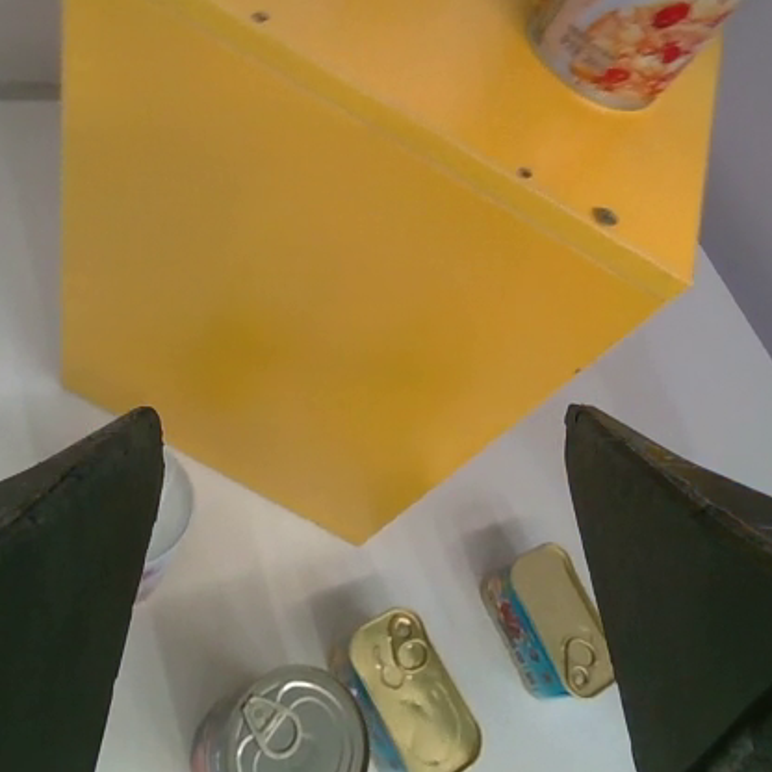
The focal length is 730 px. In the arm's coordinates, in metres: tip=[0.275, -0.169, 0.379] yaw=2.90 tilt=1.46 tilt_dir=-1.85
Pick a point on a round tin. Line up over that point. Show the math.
Round tin: at (295, 724)
Where the gripper would land: (166, 677)
Gap right in the picture ≈ 0.056 m
Gap up in the picture ≈ -0.032 m
Picture right, in the arm's axes = (cos(yaw), sin(yaw)) = (cos(2.90), sin(2.90)) = (-0.971, 0.239)
Picture up, in the arm's axes = (-sin(yaw), cos(yaw)) = (-0.239, -0.971)
Move = gap right × picture right + gap up × picture up = 0.056 × (-0.971, 0.239) + (-0.032) × (-0.239, -0.971) = (-0.047, 0.044) m
Target = tip + move = (0.275, -0.169) + (-0.047, 0.044) = (0.228, -0.125) m
Distance to move = √((-0.047)² + 0.044²) = 0.064 m
Lined up before moving (within 0.02 m)? 0.064 ≥ 0.02, so no
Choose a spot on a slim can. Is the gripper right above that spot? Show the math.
Slim can: at (539, 604)
Where the gripper would land: (166, 677)
Gap right in the picture ≈ 0.240 m
Gap up in the picture ≈ 0.052 m
Picture right, in the arm's axes = (cos(yaw), sin(yaw)) = (cos(2.90), sin(2.90)) = (-0.971, 0.239)
Picture up, in the arm's axes = (-sin(yaw), cos(yaw)) = (-0.239, -0.971)
Move = gap right × picture right + gap up × picture up = 0.240 × (-0.971, 0.239) + 0.052 × (-0.239, -0.971) = (-0.245, 0.007) m
Target = tip + move = (0.275, -0.169) + (-0.245, 0.007) = (0.030, -0.162) m
Distance to move = √((-0.245)² + 0.007²) = 0.245 m
Lined up (within 0.02 m)? 0.245 ≥ 0.02, so no
